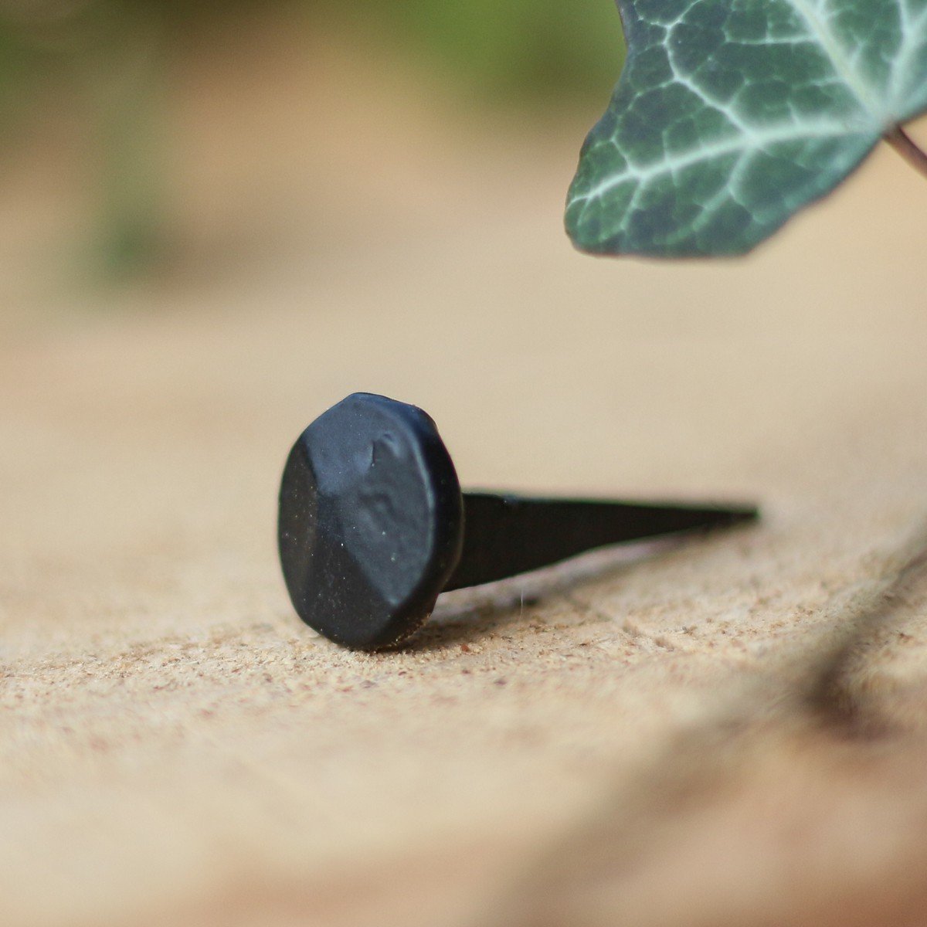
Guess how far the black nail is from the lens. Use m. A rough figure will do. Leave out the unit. 0.08
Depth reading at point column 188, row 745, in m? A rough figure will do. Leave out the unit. 0.08
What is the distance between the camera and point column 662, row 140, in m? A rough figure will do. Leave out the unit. 0.09
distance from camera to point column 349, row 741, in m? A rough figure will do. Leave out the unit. 0.08
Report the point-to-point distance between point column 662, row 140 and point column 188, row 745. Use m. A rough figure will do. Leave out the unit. 0.04
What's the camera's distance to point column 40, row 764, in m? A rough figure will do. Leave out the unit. 0.08
